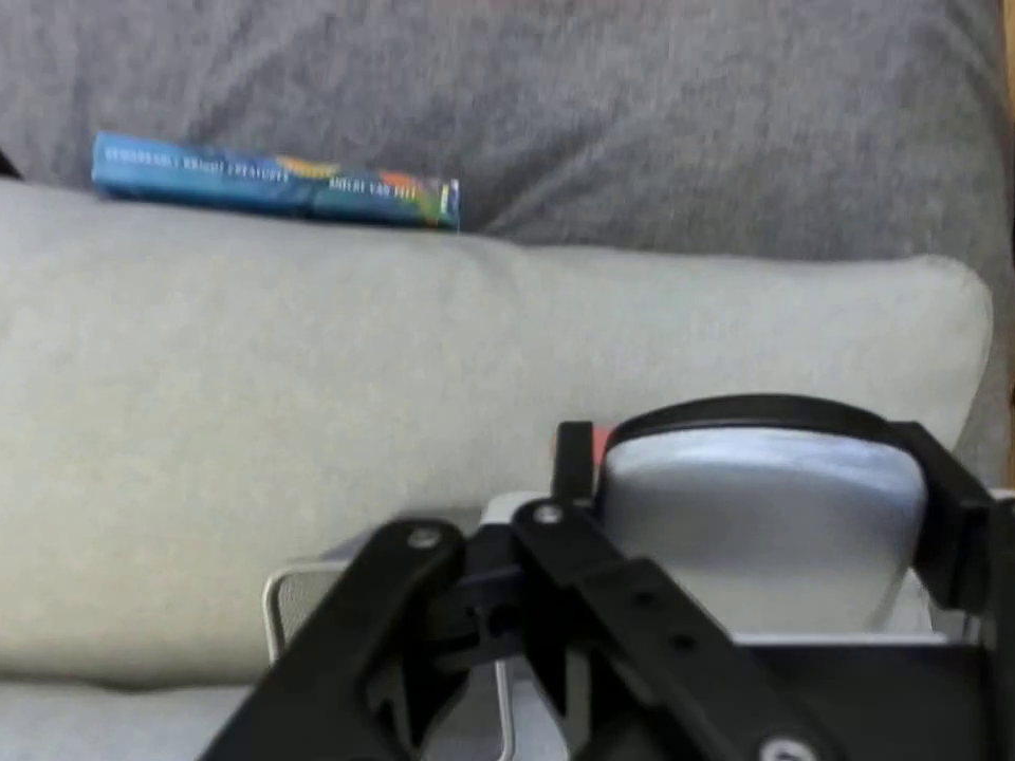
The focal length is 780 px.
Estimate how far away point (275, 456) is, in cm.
43.4
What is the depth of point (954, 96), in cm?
68.2
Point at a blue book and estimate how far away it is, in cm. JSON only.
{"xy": [274, 183], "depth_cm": 55.7}
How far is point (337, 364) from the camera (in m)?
0.440
